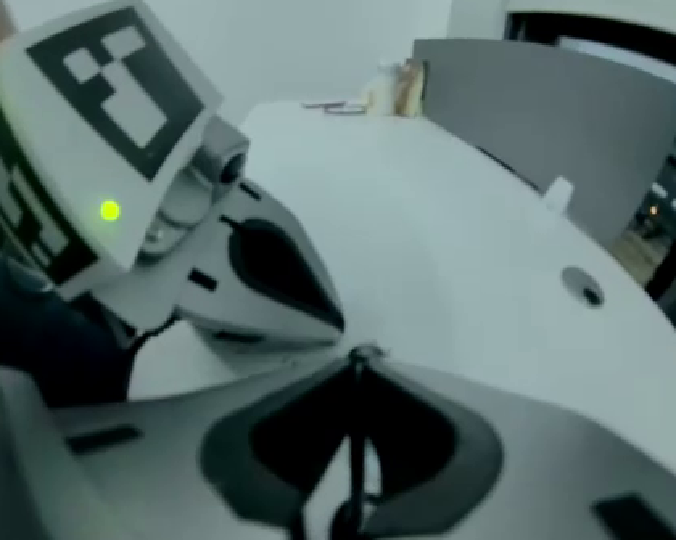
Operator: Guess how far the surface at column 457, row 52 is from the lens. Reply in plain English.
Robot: Close to 41.3 cm.
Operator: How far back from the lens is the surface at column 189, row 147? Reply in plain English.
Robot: Roughly 7.5 cm.
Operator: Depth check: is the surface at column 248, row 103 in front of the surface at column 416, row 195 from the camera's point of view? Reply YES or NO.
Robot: NO
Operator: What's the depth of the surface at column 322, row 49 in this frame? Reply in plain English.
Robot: 101.7 cm.
